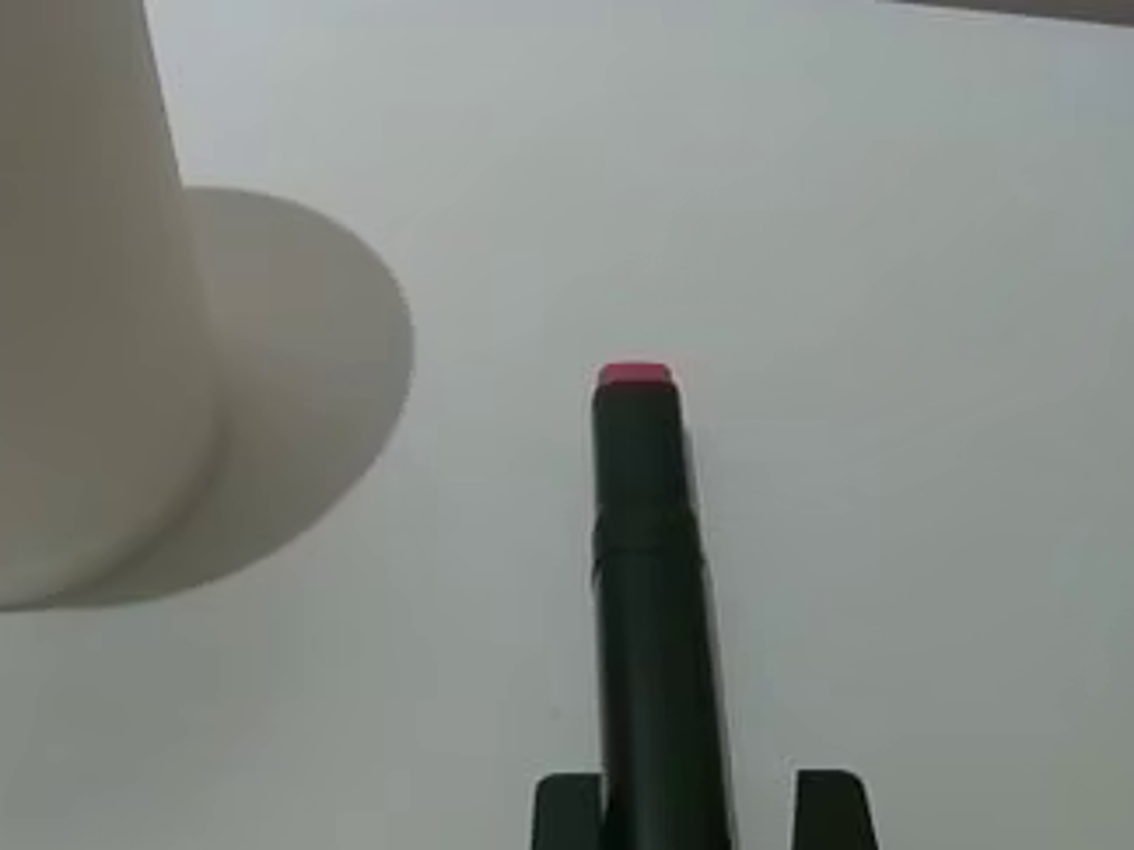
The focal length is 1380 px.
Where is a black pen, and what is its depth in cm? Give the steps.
Location: (656, 669)
Edge pixels: (604, 741), (723, 733)
Size in the image = √((723 - 604)² + (741 - 733)²) = 119 px
Physical size ≈ 1.5 cm
Distance = focal length · physical size / size in the image = 1380 · 1.5 / 119 = 17.4 cm
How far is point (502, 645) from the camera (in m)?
0.198
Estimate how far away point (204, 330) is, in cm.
20.8
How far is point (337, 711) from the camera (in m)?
0.192
